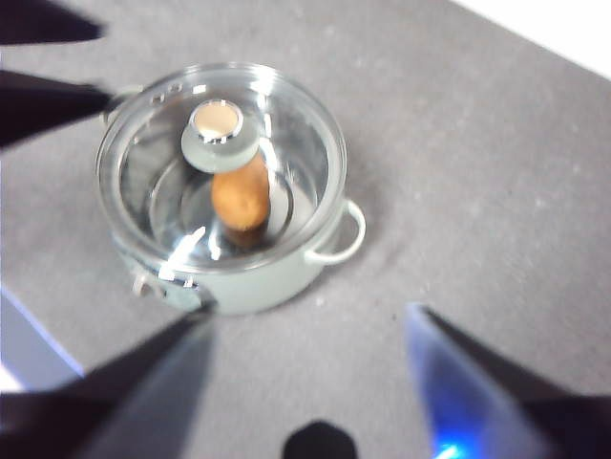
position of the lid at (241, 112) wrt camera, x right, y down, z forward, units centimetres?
(-6.3, -10.1, 37.4)

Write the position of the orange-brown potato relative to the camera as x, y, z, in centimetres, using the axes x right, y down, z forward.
(-7.4, -3.8, 44.1)

